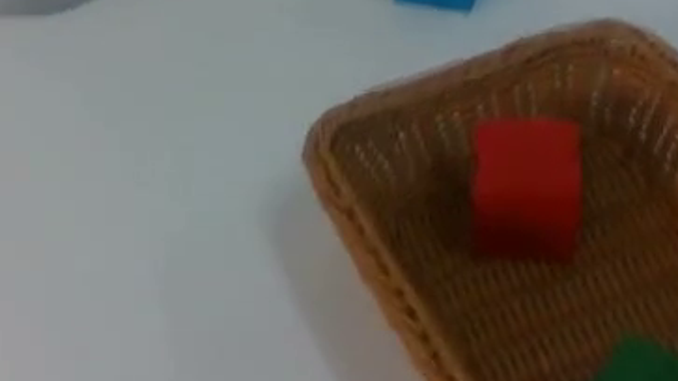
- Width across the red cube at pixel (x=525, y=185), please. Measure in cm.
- 5.0 cm
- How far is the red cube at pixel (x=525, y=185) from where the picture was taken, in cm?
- 52.5 cm
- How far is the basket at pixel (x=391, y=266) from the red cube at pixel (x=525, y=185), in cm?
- 7.7 cm
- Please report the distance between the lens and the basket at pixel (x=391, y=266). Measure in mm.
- 496 mm
